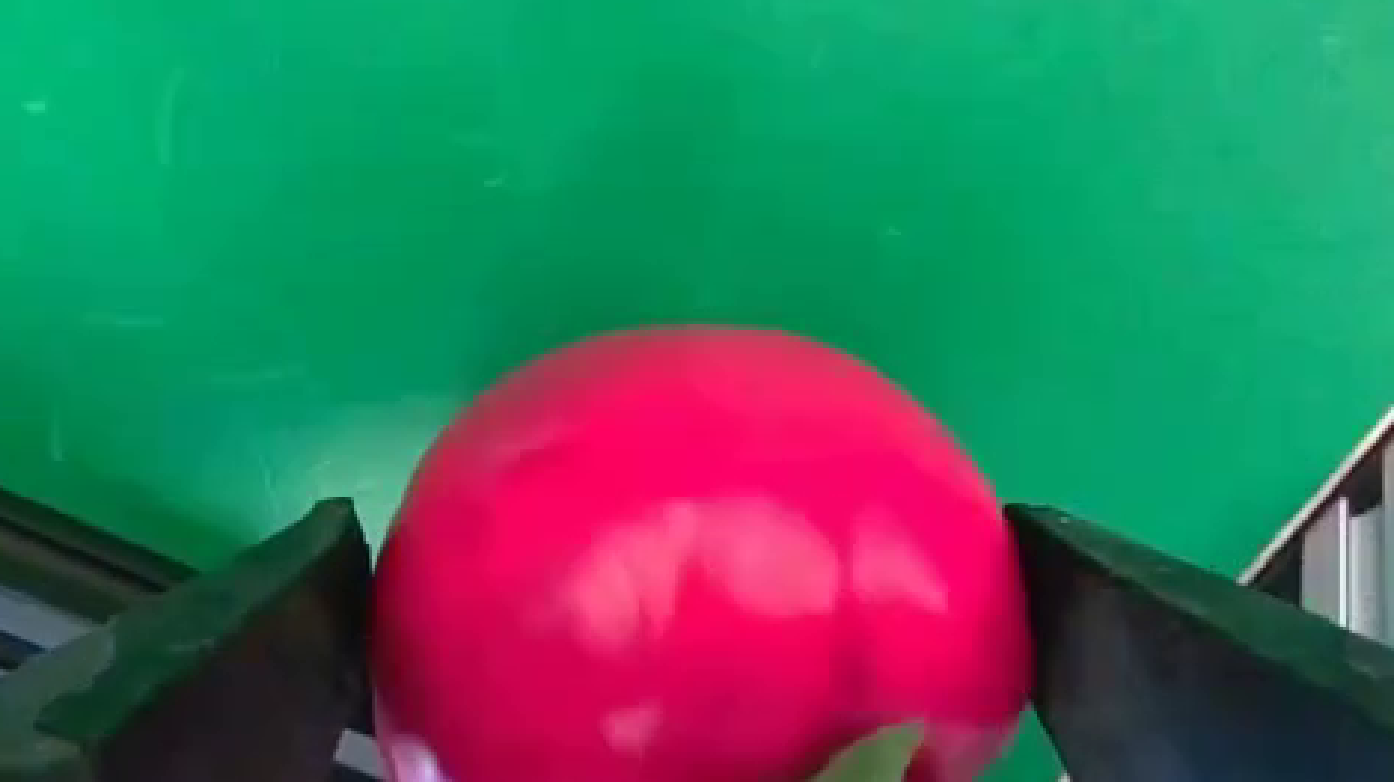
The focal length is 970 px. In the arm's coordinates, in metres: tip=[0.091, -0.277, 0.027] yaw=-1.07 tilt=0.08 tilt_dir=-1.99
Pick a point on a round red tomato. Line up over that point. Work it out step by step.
Round red tomato: at (699, 575)
Going straight down, the gripper lands at: (688, 543)
Offset right in the picture ≈ -0.003 m
Offset up in the picture ≈ 0.013 m, after correcting for the viewing angle (in raw pixels, the point is below the landing spot)
Picture right, in the arm's axes = (cos(yaw), sin(yaw)) = (cos(-1.07), sin(-1.07)) = (0.480, -0.877)
Picture up, in the arm's axes = (-sin(yaw), cos(yaw)) = (0.877, 0.480)
Move = offset right × picture right + offset up × picture up = -0.003 × (0.480, -0.877) + 0.013 × (0.877, 0.480) = (0.010, 0.009) m
Target = tip + move = (0.091, -0.277) + (0.010, 0.009) = (0.101, -0.268) m
Distance to move = √(0.010² + 0.009²) = 0.013 m
Lined up already (within 0.02 m)? 0.013 < 0.02, so yes
